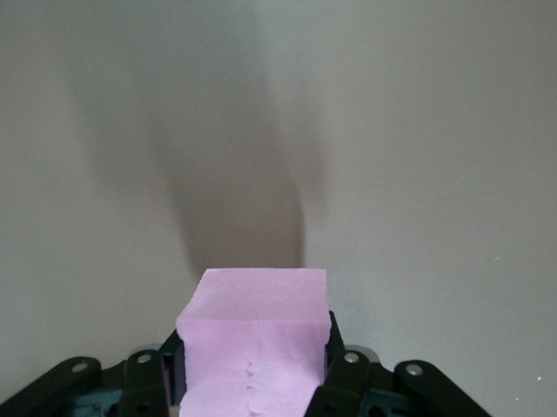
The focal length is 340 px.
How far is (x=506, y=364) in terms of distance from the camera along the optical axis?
9.38 inches

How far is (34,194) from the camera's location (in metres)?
0.208

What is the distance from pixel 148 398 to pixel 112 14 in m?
0.198

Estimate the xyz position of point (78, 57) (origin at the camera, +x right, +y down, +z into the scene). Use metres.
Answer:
(-0.116, -0.089, 0.192)

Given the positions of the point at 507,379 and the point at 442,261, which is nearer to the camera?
the point at 442,261

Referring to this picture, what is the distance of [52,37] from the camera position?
18.9 centimetres

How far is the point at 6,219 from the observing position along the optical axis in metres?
0.212

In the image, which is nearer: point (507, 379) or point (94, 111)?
point (94, 111)

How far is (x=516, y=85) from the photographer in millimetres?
197

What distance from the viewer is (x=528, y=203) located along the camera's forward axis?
0.213 meters

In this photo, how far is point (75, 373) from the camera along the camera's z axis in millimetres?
103

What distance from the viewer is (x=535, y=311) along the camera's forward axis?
22.9cm

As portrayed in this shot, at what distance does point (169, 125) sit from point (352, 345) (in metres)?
0.185

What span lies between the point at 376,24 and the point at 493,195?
0.127 metres

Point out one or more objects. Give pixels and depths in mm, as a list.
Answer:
- pink block (253, 334): 127 mm

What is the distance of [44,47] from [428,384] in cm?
24.7

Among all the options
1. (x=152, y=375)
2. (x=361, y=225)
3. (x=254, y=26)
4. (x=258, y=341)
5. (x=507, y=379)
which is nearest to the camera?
(x=152, y=375)

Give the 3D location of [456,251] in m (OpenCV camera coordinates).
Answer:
(0.115, 0.026, 0.219)
